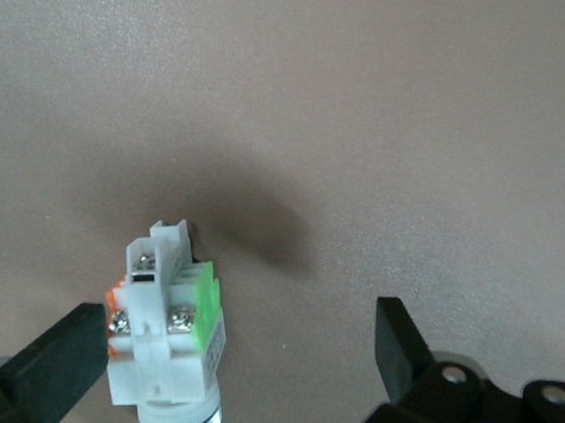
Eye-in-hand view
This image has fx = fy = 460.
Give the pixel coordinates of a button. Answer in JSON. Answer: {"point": [166, 323]}
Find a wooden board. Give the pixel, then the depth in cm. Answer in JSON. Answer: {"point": null, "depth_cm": null}
